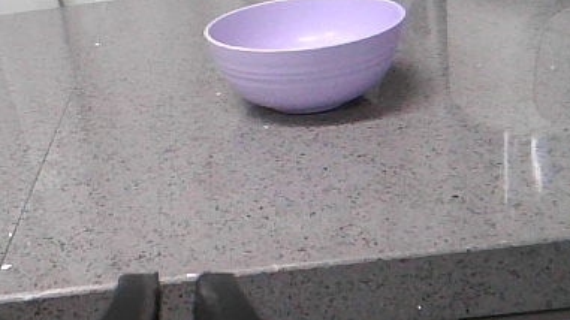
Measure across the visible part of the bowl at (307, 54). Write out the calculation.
Real span ≈ 11.5 cm
Endpoints: (215, 62), (395, 47)
Span in pixels = sqrt((395 - 215)^2 + (62 - 47)^2) = 181 px
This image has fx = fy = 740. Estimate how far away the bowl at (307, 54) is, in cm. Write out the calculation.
Depth = focal length * real span / span in pixels = 740 * 11.5 / 181 = 47.0 cm
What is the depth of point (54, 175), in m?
0.468
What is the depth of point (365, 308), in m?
0.351
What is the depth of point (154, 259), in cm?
36.2
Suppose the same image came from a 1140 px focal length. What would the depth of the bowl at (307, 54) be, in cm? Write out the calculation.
Depth = focal length * real span / span in pixels = 1140 * 11.5 / 181 = 72.4 cm
